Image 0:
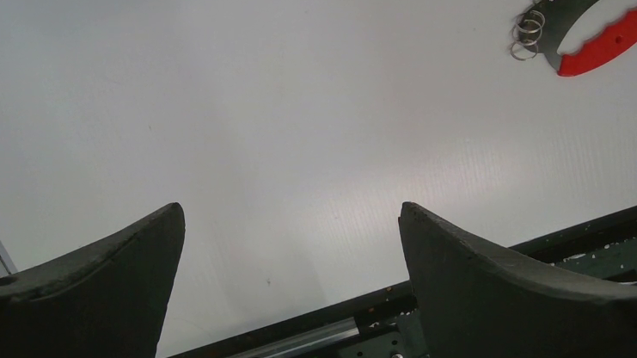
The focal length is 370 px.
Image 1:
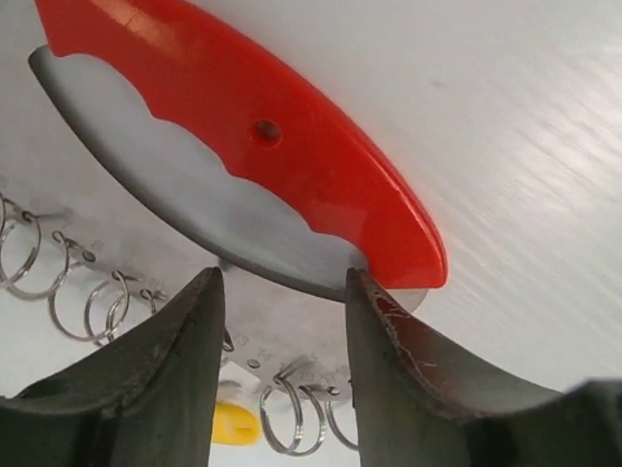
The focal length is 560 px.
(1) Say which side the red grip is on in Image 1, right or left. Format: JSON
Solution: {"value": "left"}
